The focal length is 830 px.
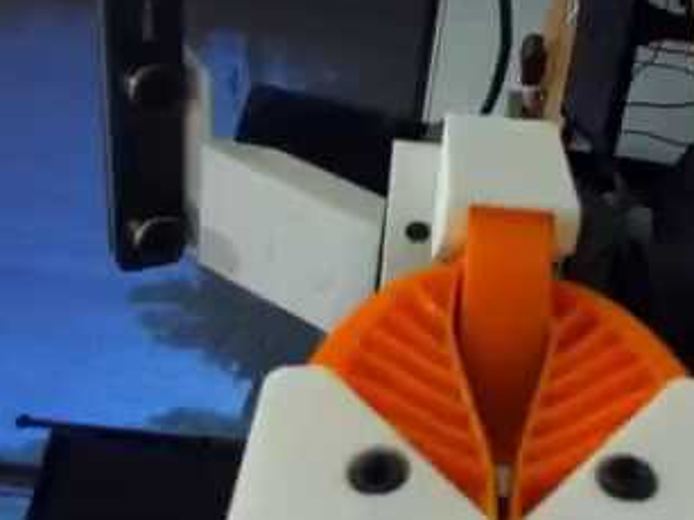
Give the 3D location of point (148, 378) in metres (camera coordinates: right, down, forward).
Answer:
(-0.604, 0.367, 2.706)

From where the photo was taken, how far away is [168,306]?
281.7cm

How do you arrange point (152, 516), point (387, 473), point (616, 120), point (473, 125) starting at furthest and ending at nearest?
point (152, 516)
point (616, 120)
point (473, 125)
point (387, 473)

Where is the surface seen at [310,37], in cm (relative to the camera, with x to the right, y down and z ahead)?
(-13.9, -89.9, 337.5)

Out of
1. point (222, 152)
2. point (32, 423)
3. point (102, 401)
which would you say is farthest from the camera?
point (102, 401)

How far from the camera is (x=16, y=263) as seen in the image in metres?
2.849

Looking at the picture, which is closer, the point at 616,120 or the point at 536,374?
the point at 536,374

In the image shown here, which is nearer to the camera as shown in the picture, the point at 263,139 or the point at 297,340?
the point at 263,139

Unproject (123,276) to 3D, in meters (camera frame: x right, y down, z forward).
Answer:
(-0.716, 0.053, 2.851)

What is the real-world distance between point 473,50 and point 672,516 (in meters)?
3.451

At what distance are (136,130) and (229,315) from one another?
8.303ft

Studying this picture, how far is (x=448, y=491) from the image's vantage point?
136mm

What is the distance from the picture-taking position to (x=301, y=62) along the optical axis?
331.9 cm

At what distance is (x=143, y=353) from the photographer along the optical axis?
2.741m

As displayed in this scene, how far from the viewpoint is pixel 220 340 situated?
109.56 inches

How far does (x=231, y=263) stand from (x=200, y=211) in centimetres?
2.4

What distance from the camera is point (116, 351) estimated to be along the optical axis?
2733 mm

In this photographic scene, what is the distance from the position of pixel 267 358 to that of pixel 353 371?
263.6cm

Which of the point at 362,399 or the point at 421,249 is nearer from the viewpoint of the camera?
the point at 362,399

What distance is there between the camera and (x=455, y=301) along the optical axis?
0.177m

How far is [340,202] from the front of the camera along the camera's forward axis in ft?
0.989

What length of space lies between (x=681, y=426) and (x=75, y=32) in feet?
11.222

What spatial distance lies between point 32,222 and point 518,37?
6.458ft
